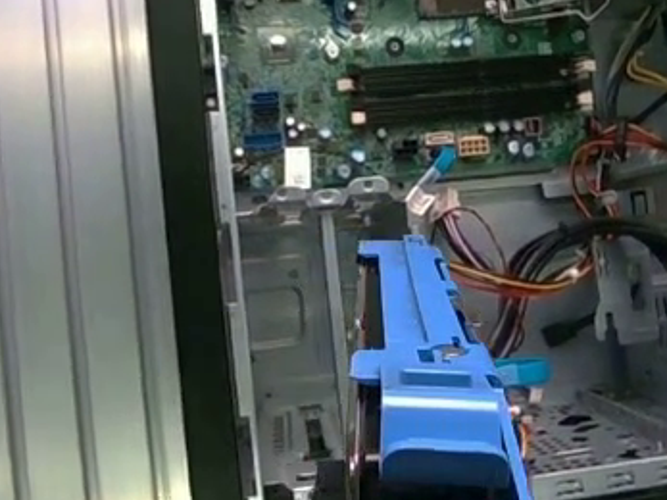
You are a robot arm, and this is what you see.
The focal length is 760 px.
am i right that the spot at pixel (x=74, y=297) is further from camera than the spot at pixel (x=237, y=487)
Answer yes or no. yes
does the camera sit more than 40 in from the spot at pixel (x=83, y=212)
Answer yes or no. no
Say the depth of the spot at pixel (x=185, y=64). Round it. around 12 in
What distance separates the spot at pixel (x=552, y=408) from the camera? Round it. around 18 in
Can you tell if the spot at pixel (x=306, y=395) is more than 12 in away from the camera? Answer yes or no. yes
